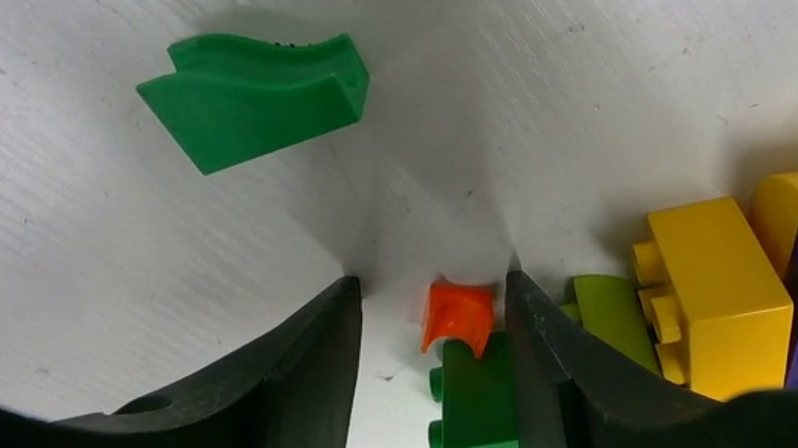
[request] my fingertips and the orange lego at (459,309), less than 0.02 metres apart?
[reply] Yes.
